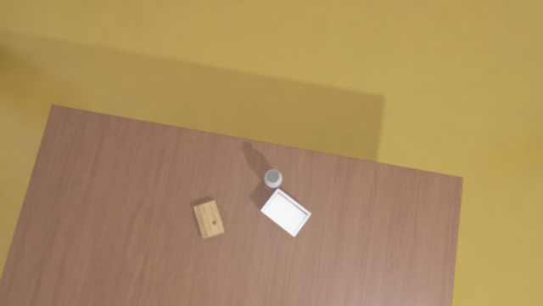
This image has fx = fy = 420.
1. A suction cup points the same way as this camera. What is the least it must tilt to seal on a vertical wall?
79 deg
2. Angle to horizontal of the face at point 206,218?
0 deg
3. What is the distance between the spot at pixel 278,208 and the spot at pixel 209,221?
18.9 centimetres
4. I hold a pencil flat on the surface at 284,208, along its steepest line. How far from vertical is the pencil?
90 deg
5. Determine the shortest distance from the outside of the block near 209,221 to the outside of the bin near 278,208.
11.0 centimetres
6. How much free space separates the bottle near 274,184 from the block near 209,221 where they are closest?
14.2 centimetres
